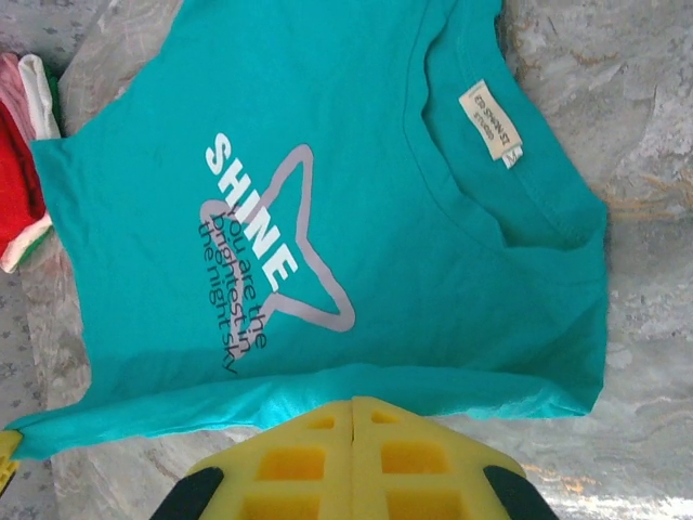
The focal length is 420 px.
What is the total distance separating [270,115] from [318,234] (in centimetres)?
10.1

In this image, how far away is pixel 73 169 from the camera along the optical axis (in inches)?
20.09

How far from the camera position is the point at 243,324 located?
346mm

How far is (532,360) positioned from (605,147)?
106 millimetres

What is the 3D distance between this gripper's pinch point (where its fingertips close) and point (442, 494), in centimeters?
3.7

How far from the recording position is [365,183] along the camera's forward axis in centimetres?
26.7

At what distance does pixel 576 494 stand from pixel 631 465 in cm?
3.1

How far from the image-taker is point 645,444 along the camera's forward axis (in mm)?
187

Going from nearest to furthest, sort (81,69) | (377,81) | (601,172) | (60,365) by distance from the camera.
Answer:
(601,172), (377,81), (81,69), (60,365)

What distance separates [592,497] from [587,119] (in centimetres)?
18.0

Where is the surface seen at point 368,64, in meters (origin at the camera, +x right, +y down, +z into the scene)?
(0.013, -0.122, 0.262)

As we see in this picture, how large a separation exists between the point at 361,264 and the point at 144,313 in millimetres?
283

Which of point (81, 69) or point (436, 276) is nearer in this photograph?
point (436, 276)

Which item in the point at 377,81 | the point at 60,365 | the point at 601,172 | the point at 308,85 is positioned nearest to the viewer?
the point at 601,172

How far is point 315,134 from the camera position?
0.951ft

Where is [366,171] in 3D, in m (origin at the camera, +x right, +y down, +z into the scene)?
(0.012, -0.056, 0.267)

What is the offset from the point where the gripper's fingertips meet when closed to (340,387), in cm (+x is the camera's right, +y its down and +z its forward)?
(-0.5, 3.9, 15.6)

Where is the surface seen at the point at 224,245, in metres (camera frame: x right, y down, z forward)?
(-0.104, -0.013, 0.357)

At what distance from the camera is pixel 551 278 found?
20.2 cm

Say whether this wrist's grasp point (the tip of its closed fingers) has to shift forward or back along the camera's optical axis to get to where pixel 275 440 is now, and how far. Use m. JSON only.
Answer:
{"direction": "back", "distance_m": 0.021}

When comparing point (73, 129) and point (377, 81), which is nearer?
point (377, 81)

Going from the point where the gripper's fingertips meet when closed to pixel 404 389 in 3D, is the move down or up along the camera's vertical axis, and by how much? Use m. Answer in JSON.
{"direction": "down", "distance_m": 0.033}

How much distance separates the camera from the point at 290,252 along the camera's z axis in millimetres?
311

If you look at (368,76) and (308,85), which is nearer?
(368,76)

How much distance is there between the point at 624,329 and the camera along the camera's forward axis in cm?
19.0

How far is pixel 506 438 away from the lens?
0.225m
